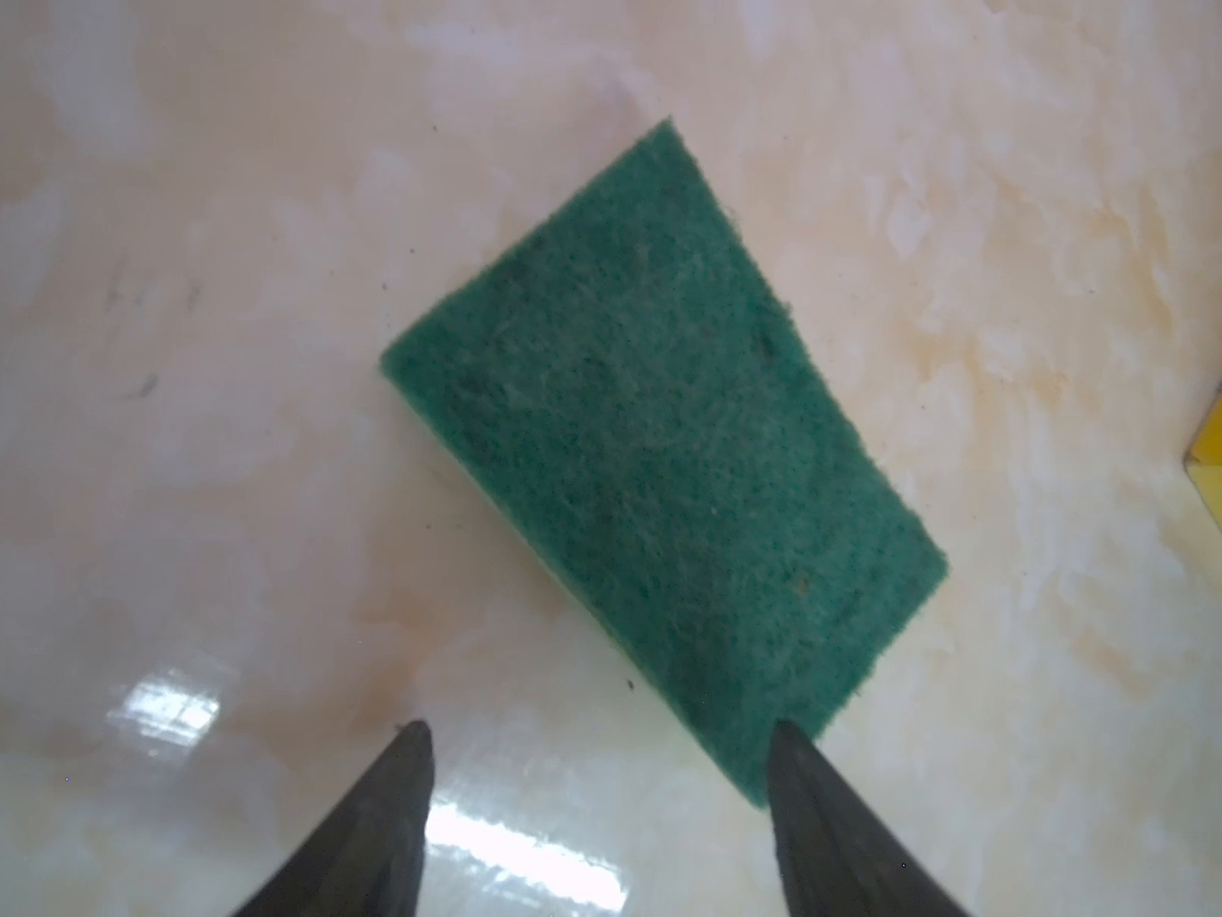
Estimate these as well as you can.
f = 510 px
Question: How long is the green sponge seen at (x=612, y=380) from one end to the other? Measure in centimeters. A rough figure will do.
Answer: About 11cm, I think.

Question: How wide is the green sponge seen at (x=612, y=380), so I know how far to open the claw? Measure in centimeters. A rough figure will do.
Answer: 7cm

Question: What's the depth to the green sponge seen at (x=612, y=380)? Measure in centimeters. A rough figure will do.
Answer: Roughly 9cm from the viewpoint.

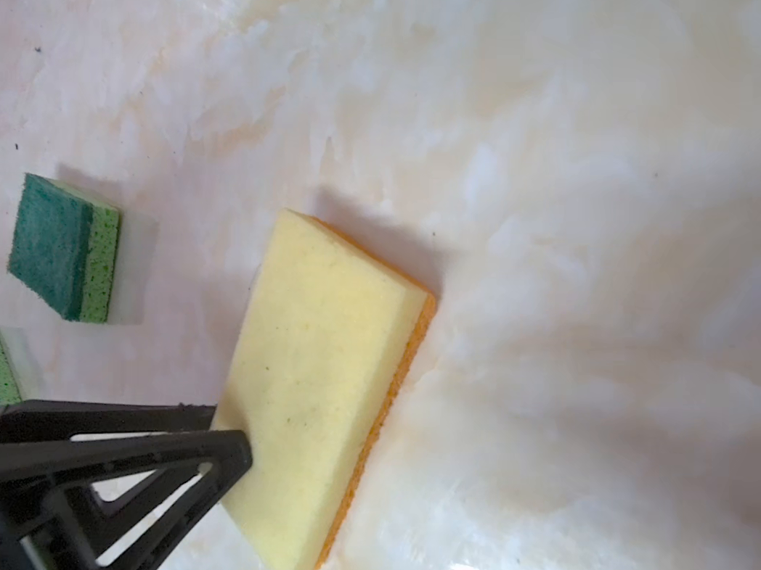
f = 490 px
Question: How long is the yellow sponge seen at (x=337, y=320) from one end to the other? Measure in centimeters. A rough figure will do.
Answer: About 12cm, I think.

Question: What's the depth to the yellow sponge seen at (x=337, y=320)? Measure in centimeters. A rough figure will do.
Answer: Roughly 17cm from the viewpoint.

